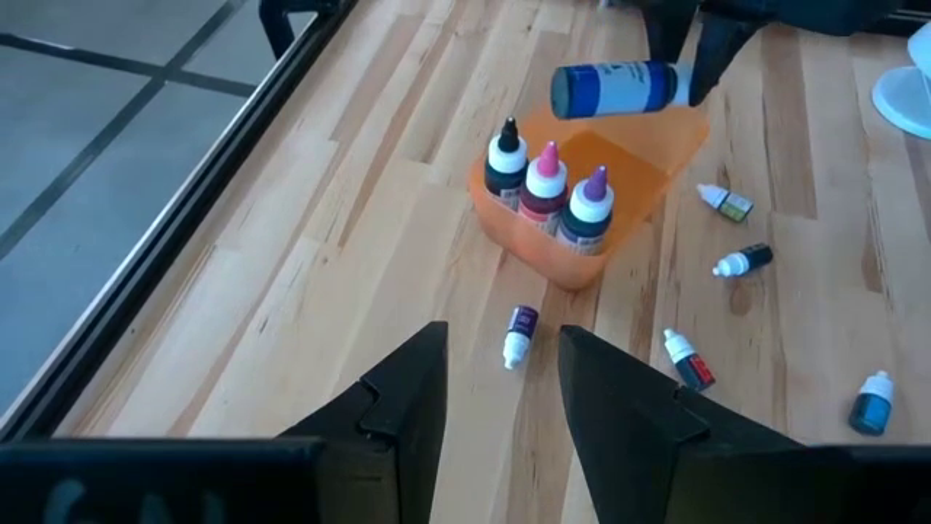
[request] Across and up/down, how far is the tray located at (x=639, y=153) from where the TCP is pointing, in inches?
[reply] Right by 6.1 inches, up by 0.1 inches
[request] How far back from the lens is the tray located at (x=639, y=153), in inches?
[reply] About 18.1 inches
